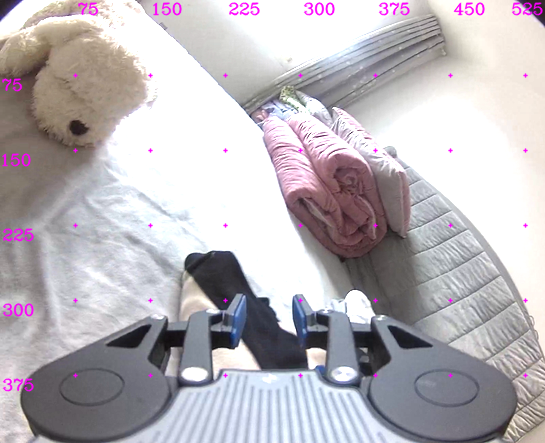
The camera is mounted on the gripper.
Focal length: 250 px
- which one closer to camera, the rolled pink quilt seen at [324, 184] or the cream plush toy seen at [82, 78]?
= cream plush toy
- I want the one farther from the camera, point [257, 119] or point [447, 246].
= point [257, 119]
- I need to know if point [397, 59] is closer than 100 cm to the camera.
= no
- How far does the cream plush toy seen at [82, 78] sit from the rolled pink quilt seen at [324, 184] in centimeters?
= 77.6
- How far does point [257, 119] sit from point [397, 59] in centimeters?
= 157.0
